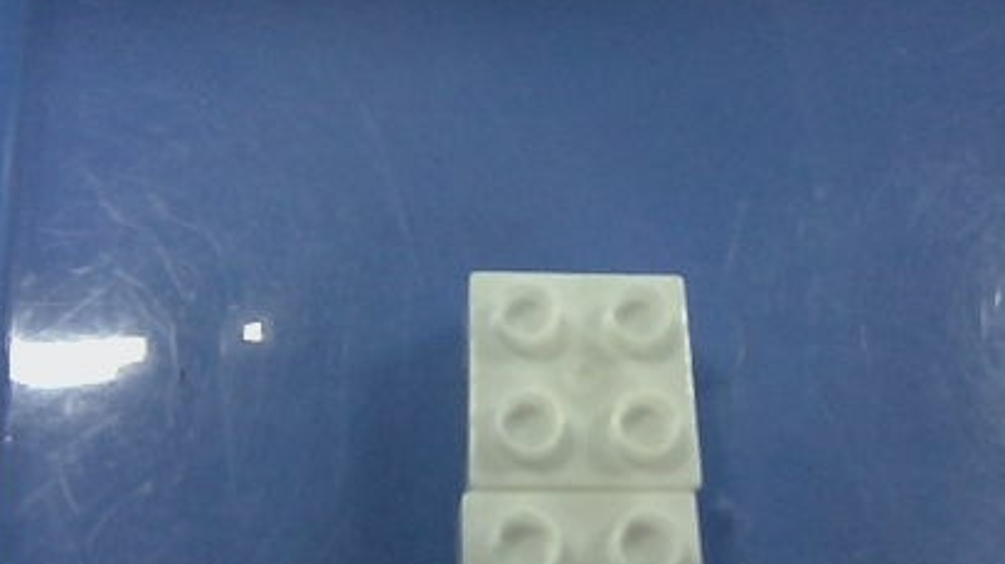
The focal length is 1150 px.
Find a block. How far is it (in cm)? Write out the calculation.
Position in the image: (582, 392)
Opposite edges: (469, 381), (690, 381)
Size in the image = 690 - 469 = 221 px
Actual size ≈ 3.1 cm
Depth = focal length × actual size / size in the image = 1150 × 3.1 / 221 = 16.1 cm
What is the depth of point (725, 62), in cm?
21.2
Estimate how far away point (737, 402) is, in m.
0.183
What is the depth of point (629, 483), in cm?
15.4
